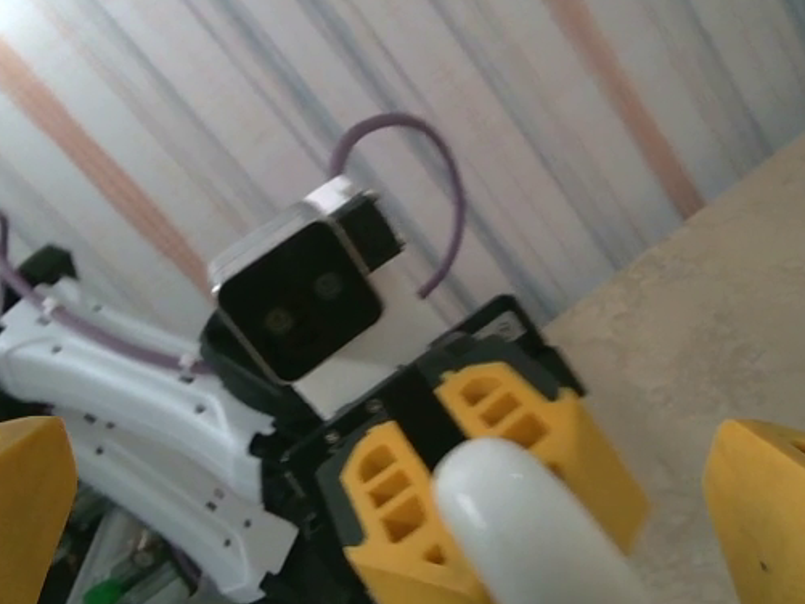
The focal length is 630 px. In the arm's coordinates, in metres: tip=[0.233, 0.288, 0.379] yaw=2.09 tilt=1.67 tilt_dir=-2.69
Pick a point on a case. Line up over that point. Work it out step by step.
Case: pixel (523, 529)
Spot straight below the gripper: (519, 597)
Offset right in the image ≈ 0.005 m
Offset up in the image ≈ 0.009 m
Image right, in the arm's axes = (cos(yaw), sin(yaw)) = (cos(2.09), sin(2.09)) = (-0.496, 0.868)
Image up, in the arm's axes = (-sin(yaw), cos(yaw)) = (-0.868, -0.496)
Move = offset right · image right + offset up · image up = 0.005 · (-0.496, 0.868) + 0.009 · (-0.868, -0.496) = (-0.010, 0.000) m
New position = tip + move = (0.233, 0.288) + (-0.010, 0.000) = (0.223, 0.288) m
Length of the move = √((-0.010)² + 0.000²) = 0.010 m
Lined up already (within 0.02 m)? 0.010 < 0.02, so yes
